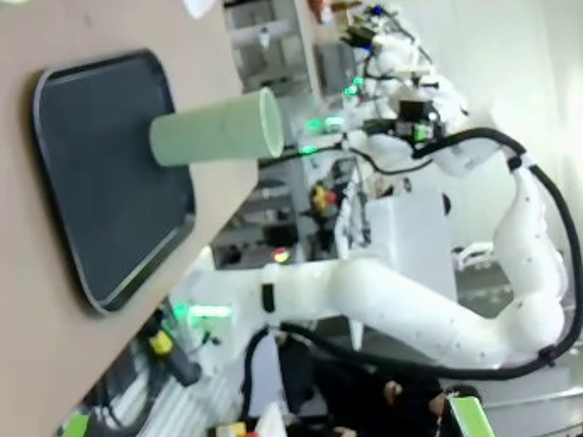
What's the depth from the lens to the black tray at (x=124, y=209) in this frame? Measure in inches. approximately 28.3 in
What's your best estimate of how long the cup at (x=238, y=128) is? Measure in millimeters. approximately 170 mm
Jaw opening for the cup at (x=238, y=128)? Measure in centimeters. approximately 7.1 cm
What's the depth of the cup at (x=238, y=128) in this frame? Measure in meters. approximately 0.750 m
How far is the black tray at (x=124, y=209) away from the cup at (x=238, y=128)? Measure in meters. approximately 0.169 m
